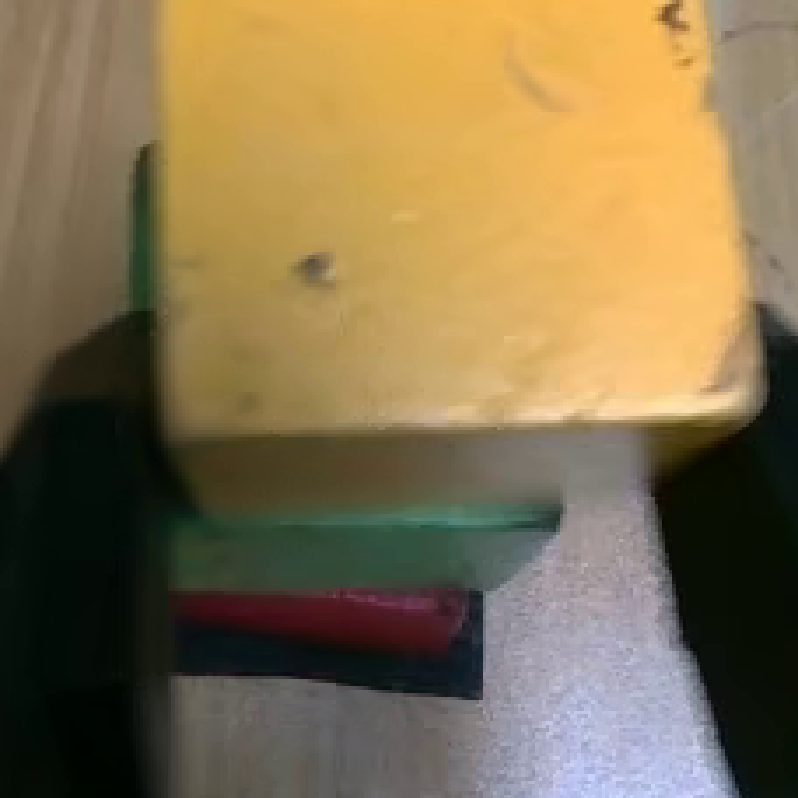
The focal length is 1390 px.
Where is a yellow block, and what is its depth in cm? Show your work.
Position in the image: (453, 246)
Opposite edges: (158, 205), (728, 183)
Span in pixels = √((728 - 158)² + (205 - 183)²) = 570 px
Physical span ≈ 4.1 cm
Depth = focal length × physical span / span in pixels = 1390 × 4.1 / 570 = 10.0 cm
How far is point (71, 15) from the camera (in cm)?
23.0
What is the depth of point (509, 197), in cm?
9.9
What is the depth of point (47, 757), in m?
0.080
